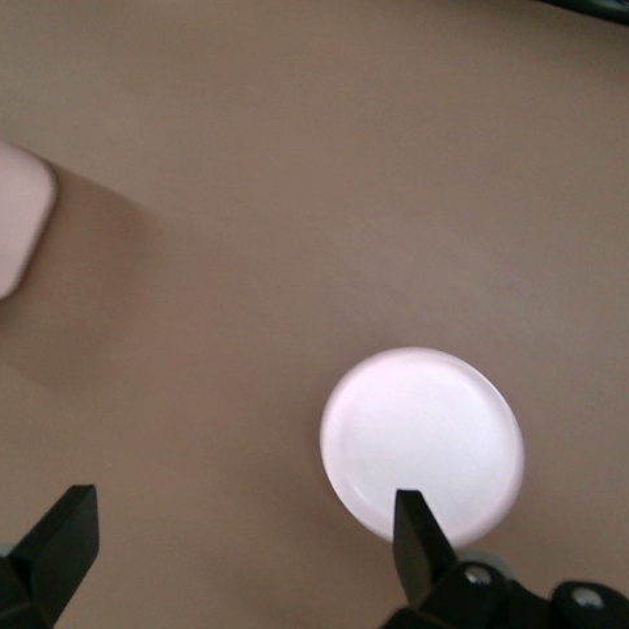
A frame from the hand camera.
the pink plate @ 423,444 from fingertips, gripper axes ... right: 15.1 centimeters, down: 10.3 centimeters and forward: 31.9 centimeters
